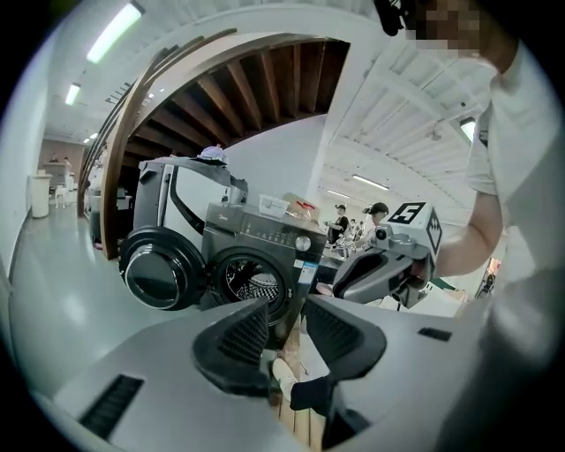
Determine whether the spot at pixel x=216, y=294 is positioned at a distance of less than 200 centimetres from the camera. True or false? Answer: true
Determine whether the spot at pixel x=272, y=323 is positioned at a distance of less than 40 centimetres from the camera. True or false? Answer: false
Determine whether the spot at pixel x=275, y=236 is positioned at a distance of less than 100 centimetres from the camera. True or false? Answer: true
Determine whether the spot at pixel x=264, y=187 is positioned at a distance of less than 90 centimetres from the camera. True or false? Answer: false
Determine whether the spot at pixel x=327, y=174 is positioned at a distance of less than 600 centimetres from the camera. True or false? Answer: true
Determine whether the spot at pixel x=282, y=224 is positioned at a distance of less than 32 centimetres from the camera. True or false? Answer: false
